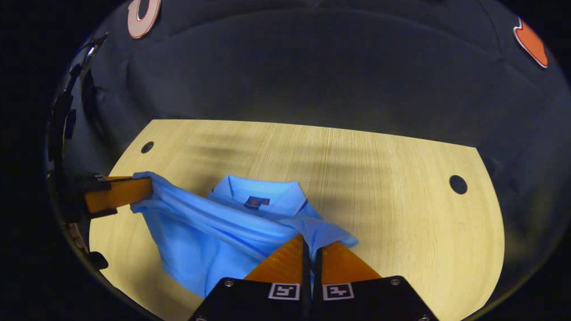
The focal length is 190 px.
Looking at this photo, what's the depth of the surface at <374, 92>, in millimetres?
282 mm

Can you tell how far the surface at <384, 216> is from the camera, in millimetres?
257 mm

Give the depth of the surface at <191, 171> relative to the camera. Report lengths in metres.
0.38 m

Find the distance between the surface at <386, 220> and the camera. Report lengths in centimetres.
25 cm

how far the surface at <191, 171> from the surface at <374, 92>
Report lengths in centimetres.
43 cm

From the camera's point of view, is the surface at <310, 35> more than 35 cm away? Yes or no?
no

